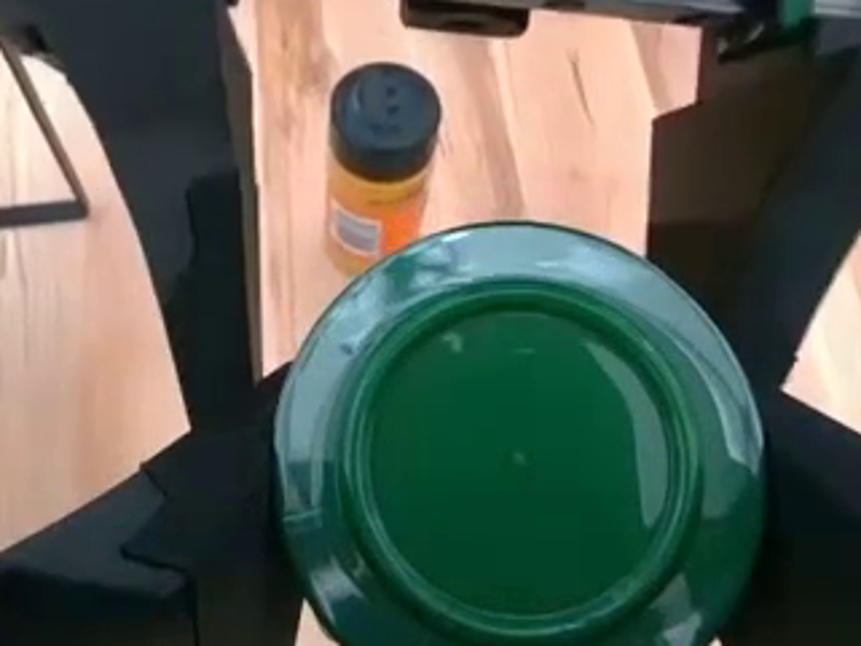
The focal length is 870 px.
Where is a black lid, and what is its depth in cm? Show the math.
Pixel: (387, 111)
Edges: (384, 65), (384, 180)
Apparent span = 180 - 65 = 115 px
Actual span ≈ 4.7 cm
Distance = focal length · actual span / apparent span = 870 · 4.7 / 115 = 35.6 cm
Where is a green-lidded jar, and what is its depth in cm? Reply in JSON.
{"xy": [524, 494], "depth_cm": 7.6}
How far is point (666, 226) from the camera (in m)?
0.142
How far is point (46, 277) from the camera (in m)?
0.416
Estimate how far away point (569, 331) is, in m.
0.080
